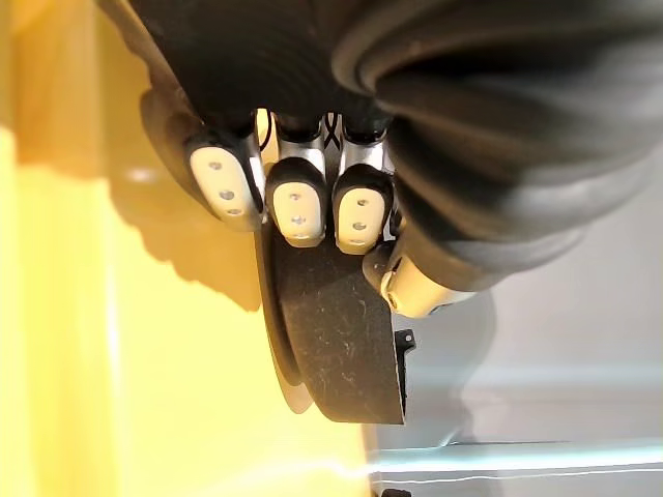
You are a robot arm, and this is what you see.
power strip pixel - not in view
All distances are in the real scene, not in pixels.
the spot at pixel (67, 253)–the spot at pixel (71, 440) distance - 4.4cm
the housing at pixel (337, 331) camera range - 12.8cm
